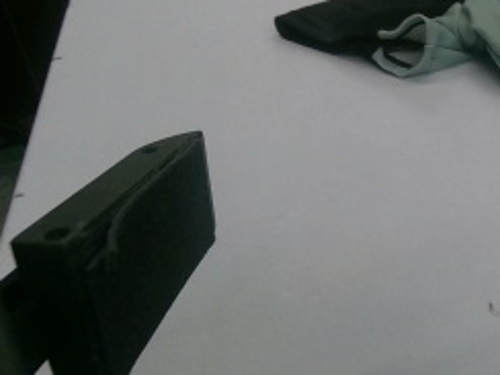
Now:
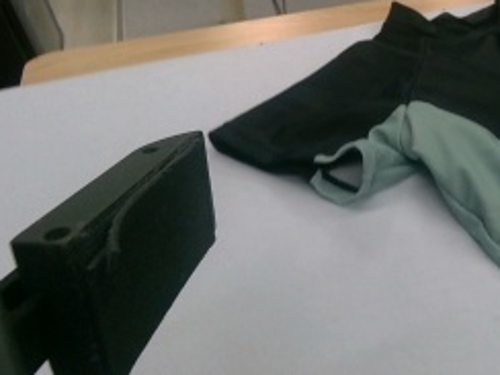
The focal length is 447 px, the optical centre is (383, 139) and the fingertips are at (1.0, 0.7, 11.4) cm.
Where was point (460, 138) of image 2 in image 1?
out of view
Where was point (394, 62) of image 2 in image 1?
out of view
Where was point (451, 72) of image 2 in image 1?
out of view
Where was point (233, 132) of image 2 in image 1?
[299, 18]
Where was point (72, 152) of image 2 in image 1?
[149, 33]
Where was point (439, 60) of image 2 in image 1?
out of view
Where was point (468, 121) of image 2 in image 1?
out of view
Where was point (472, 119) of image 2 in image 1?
out of view
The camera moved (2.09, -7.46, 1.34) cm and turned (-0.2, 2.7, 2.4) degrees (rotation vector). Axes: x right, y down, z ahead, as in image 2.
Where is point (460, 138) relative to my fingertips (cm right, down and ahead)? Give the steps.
Match in image 1: out of view, so can't triangulate
Depth by eye ~ 25.5 cm
Right of the camera = (x - centre x) * depth / focal length = (460 - 383) * 25.5 / 447 = 4.4 cm
Down from the camera = (y - centre y) * depth / focal length = (138 - 139) * 25.5 / 447 = -0.1 cm
Offset = (right, down, depth) - fingertips = (4.4, -0.1, 25.5) - (1.0, 0.7, 11.4) = (3.4, -0.8, 14.1) cm
Between the fingers? no
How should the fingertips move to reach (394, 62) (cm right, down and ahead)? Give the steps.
Match in image 1: out of view, so can't triangulate
Depth by eye ~ 36.2 cm
Right of the camera = (x - centre x) * depth / focal length = (394 - 383) * 36.2 / 447 = 0.9 cm
Down from the camera = (y - centre y) * depth / focal length = (62 - 139) * 36.2 / 447 = -6.2 cm
Offset = (right, down, depth) - fingertips = (0.9, -6.2, 36.2) - (1.0, 0.7, 11.4) = (-0.1, -6.9, 24.8) cm
Between the fingers? no
